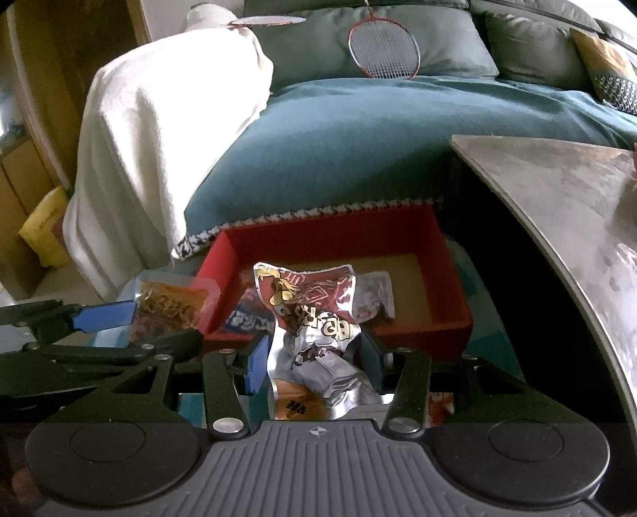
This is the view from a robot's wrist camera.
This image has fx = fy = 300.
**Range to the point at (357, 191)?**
36.0cm.

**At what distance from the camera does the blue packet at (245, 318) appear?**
31.8cm.

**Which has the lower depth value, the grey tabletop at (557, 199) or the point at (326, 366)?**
The point at (326, 366).

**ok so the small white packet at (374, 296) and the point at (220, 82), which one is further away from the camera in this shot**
The point at (220, 82).

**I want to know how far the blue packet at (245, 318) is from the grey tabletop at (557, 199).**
34.1cm.

